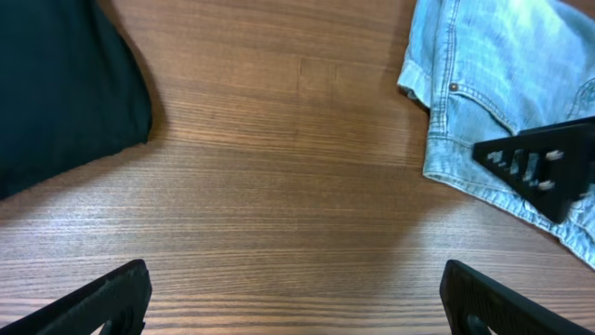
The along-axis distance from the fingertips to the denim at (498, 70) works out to 0.288 m.
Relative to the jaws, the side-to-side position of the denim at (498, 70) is 0.230 m right.
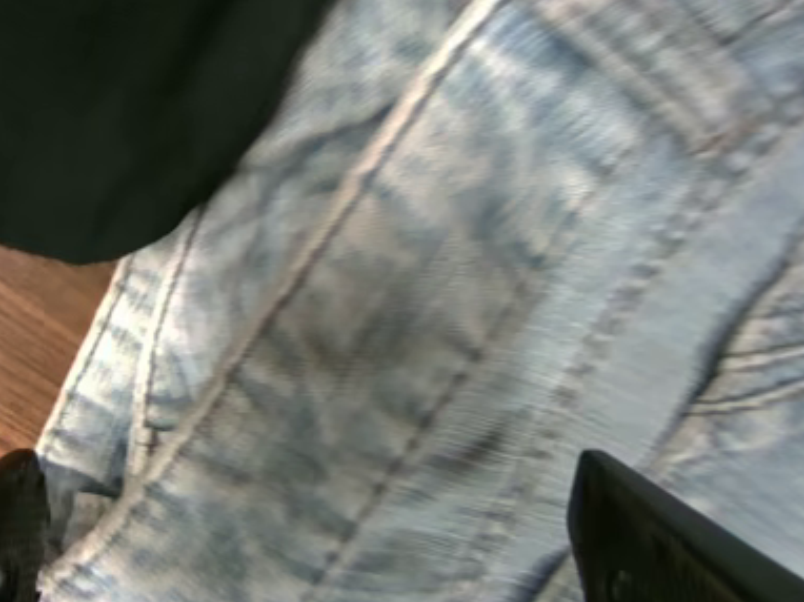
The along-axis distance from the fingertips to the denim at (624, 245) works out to 0.075 m.
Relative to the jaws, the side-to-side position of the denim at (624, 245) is 0.074 m right.
